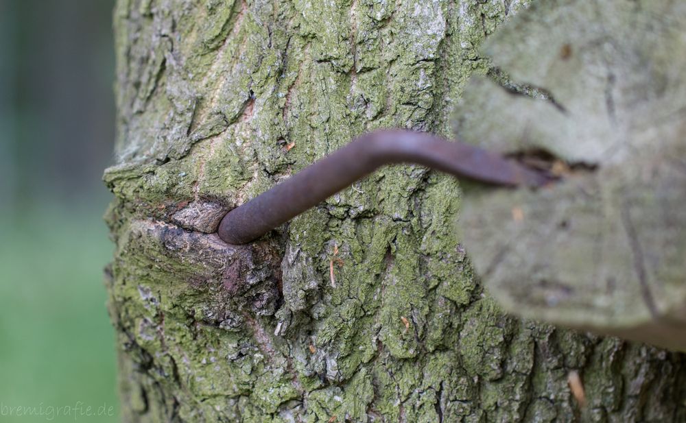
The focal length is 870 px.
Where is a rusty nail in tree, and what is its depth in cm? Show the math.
Location: (363, 165)
Edges: (223, 217), (547, 173)
Size in the image = √((547 − 223)² + (217 − 173)²) = 327 px
True size ≈ 10.5 cm
Distance = focal length × true size ÷ size in the image = 870 × 10.5 ÷ 327 = 27.9 cm
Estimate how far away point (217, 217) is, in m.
0.361
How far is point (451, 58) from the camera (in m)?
0.360
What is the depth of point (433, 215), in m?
0.360
